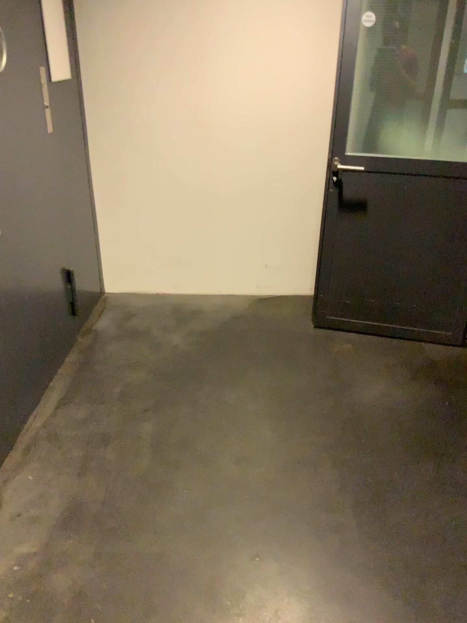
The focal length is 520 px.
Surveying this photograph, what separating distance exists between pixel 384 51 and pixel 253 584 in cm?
237

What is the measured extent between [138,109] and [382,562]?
105 inches

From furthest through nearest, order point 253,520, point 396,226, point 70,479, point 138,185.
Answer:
point 138,185 → point 396,226 → point 70,479 → point 253,520

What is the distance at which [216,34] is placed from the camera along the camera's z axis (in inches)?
115

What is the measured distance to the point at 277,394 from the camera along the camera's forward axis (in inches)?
102

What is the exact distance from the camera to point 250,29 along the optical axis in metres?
2.92

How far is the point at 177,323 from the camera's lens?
325 centimetres

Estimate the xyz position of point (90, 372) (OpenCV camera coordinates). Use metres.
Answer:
(-0.76, 0.36, 2.75)

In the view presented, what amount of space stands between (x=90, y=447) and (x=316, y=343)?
142 cm

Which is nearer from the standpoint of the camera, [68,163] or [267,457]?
[267,457]

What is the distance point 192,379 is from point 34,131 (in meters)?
1.41

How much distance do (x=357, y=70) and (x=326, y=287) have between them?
1184mm

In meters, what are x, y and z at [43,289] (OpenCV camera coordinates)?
(-0.92, -0.07, 2.51)

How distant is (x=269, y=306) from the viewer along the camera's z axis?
347 cm

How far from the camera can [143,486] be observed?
203cm

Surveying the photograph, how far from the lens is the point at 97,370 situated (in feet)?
9.09

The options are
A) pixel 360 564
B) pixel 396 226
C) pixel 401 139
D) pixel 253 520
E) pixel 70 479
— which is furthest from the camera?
pixel 396 226

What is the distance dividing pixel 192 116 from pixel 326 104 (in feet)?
2.64

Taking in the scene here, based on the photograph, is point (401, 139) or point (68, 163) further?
point (68, 163)

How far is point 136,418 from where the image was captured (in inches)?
94.7

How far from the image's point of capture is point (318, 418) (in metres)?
2.41

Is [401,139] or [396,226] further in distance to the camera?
[396,226]

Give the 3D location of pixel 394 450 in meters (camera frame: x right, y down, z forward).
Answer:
(0.69, 0.62, 2.21)
